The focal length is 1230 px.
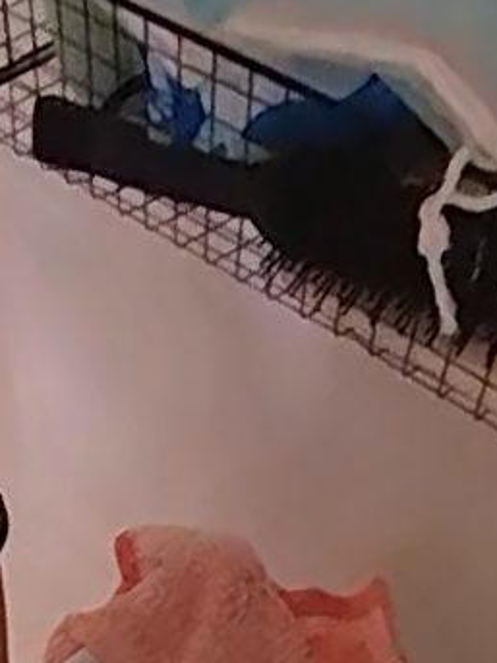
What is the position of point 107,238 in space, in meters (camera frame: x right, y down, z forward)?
(-0.074, -0.048, 0.651)

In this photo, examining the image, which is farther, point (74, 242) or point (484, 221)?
point (74, 242)

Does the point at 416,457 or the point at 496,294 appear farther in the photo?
the point at 416,457

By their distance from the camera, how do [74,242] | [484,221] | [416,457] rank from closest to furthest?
[484,221] → [416,457] → [74,242]

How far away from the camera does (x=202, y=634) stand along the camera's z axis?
0.50 meters

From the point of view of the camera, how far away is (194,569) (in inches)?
20.78

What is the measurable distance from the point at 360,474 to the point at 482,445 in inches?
2.56

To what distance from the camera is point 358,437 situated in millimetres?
597

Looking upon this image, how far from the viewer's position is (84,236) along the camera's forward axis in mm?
653

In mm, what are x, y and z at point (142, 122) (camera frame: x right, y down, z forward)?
(-34, -66, 400)

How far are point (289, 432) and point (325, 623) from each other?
126 millimetres

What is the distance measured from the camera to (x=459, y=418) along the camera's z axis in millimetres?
568

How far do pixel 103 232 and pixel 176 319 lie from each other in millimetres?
61

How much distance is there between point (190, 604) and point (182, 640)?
2.0cm

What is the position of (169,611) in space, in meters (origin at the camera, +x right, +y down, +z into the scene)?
(-0.034, 0.119, 0.510)

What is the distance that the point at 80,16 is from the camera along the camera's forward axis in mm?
379

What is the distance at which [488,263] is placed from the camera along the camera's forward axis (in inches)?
13.79

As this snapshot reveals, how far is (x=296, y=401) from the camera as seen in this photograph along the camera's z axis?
0.61m

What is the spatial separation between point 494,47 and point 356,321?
3.34 inches

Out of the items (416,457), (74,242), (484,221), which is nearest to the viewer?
(484,221)

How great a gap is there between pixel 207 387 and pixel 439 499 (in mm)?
136

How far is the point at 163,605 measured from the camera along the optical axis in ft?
1.69
